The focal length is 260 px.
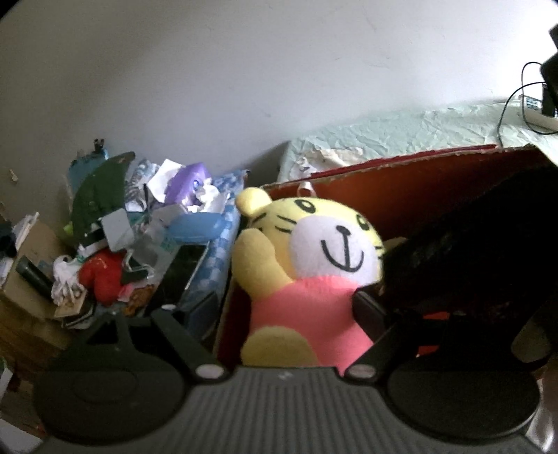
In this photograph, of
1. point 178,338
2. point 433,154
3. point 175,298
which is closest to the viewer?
point 178,338

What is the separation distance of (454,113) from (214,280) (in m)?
0.593

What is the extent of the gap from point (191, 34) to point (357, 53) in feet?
1.196

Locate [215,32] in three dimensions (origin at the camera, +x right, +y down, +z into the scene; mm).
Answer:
(-156, -429, 420)

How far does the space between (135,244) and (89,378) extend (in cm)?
42.9

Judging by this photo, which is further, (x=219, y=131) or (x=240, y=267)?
(x=219, y=131)

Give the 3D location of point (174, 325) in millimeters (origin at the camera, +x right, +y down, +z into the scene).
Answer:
(-40, 33, 81)

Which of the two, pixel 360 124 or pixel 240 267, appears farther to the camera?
pixel 360 124

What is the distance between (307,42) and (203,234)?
1.430 ft

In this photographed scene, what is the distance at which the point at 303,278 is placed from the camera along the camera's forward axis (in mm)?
157

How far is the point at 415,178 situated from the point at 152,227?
413 mm

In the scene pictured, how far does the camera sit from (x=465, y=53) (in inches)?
14.46

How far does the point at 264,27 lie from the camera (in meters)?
0.412

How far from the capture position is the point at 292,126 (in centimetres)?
57.8

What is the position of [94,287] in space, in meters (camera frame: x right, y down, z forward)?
(-0.412, 0.117, 0.432)

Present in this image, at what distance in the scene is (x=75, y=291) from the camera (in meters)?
0.462

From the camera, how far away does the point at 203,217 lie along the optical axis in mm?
463

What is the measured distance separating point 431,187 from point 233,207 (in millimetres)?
372

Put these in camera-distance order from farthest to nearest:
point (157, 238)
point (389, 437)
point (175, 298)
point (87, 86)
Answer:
1. point (87, 86)
2. point (157, 238)
3. point (175, 298)
4. point (389, 437)

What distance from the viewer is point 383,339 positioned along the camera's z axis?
75mm

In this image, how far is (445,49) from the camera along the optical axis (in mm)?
377

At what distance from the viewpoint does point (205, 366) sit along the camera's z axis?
0.202 ft

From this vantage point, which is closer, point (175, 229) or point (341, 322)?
point (341, 322)
